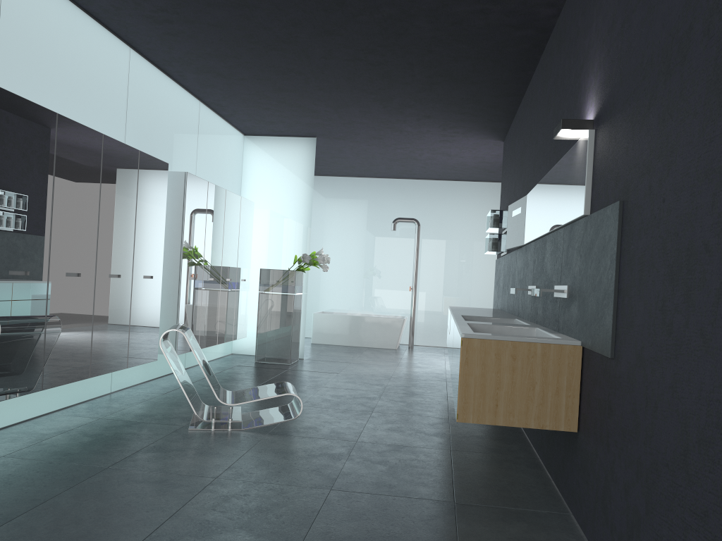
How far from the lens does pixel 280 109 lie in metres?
9.01

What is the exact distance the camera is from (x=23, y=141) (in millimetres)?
4586

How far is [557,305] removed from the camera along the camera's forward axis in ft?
15.3

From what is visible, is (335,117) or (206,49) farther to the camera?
(335,117)

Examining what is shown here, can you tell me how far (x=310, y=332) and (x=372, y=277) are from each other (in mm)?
1916

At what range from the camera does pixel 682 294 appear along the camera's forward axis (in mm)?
2321

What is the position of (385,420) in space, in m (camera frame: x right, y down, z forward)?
(0.24, 1.36, 6.26)

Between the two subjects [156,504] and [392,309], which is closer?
[156,504]

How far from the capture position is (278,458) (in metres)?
4.73

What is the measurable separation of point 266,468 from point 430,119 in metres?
6.15

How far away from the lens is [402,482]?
14.2 feet

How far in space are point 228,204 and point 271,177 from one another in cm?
186

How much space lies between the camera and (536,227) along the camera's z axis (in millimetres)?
5787

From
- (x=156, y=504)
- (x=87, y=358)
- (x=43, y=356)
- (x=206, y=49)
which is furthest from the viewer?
(x=206, y=49)

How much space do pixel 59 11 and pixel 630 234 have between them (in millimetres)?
5199

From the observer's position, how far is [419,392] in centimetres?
798

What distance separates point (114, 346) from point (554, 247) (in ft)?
13.7

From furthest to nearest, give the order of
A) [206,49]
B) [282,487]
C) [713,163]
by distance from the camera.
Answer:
[206,49]
[282,487]
[713,163]

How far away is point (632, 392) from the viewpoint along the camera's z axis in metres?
2.84

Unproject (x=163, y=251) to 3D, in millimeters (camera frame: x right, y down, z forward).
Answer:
(-2379, -399, 7546)

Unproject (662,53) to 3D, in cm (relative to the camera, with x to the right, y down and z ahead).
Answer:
(130, -100, 270)

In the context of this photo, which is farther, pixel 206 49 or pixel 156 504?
pixel 206 49

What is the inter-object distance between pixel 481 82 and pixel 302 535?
18.7 ft
